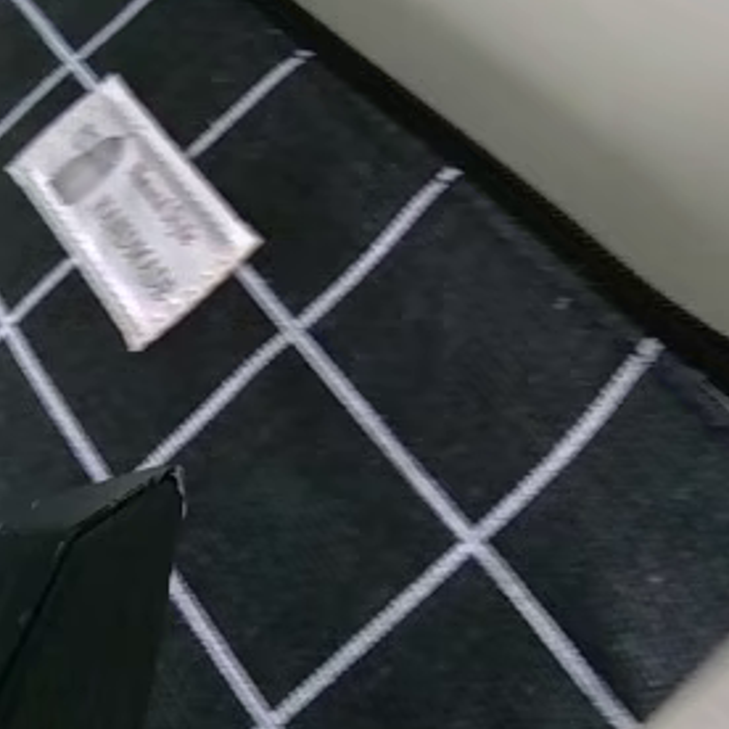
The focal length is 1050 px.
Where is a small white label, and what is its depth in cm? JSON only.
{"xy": [136, 246], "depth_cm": 17.4}
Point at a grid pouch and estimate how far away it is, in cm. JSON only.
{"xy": [260, 484], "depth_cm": 15.2}
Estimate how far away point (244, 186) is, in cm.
16.8
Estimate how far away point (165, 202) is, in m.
0.174
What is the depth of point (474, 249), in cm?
14.8
